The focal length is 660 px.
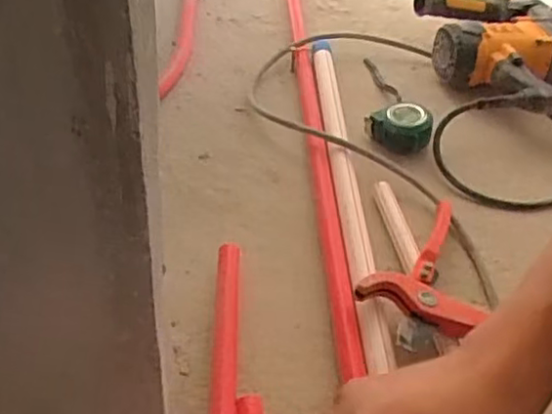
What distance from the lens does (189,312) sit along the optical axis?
594 mm

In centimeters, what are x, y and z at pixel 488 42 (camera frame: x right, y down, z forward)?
(27.2, -21.1, 81.7)

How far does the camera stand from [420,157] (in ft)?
2.430

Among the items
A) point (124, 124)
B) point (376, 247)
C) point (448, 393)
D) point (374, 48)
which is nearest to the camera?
point (124, 124)

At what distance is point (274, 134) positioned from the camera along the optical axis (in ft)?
2.449

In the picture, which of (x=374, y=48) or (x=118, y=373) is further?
(x=374, y=48)

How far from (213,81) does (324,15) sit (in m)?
0.259

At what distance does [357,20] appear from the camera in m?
1.003

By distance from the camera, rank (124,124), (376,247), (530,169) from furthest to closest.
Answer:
(530,169)
(376,247)
(124,124)

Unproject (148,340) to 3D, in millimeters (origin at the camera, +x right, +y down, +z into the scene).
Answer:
(-73, 76, 398)

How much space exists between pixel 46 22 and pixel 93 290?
0.160 meters

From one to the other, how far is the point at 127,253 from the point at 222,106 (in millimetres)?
493

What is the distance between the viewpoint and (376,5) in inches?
41.44

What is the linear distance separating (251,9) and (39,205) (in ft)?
2.545

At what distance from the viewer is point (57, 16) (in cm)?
25.0

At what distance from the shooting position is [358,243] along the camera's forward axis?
665mm

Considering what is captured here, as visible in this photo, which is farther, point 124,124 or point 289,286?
point 289,286

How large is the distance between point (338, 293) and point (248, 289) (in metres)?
0.084

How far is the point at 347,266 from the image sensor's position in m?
0.650

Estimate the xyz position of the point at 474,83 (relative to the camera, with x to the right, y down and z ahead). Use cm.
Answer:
(25.7, -16.0, 83.1)

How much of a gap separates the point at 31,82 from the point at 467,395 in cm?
26.0

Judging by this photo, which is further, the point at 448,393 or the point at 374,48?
the point at 374,48

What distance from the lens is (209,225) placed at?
669 mm
